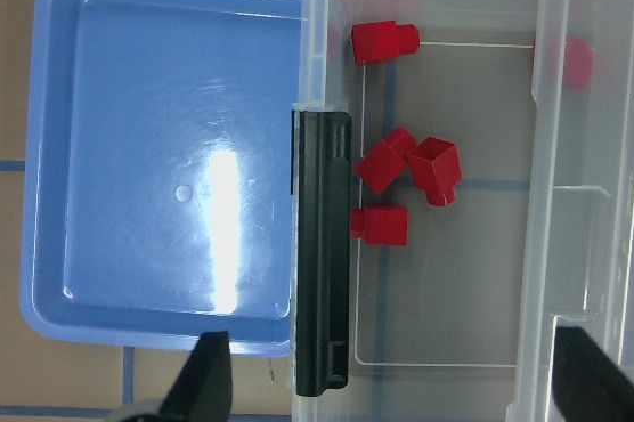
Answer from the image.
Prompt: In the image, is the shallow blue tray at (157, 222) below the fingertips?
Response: no

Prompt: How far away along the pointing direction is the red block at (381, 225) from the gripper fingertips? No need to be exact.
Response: 0.30 meters

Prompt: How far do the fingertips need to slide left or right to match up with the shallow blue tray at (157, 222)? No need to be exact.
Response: 0.19 meters to the left

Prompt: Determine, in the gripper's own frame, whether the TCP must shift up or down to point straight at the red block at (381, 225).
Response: down

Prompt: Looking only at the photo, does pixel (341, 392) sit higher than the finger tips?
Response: no

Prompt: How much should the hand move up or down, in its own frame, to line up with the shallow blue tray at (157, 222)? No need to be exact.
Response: 0.05 meters down

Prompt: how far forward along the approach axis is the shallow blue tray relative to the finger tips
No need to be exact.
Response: 0.33 meters

